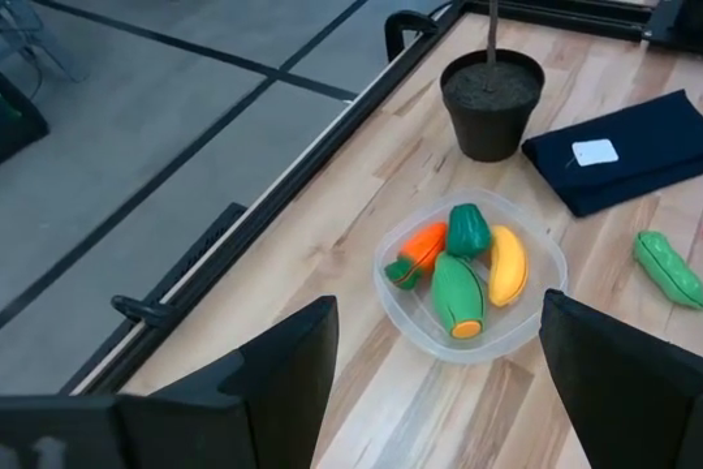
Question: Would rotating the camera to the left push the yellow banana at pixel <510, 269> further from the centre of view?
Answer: Yes

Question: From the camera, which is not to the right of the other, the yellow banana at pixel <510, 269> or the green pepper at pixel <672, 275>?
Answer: The yellow banana

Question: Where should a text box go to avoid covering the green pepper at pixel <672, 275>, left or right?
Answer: Left

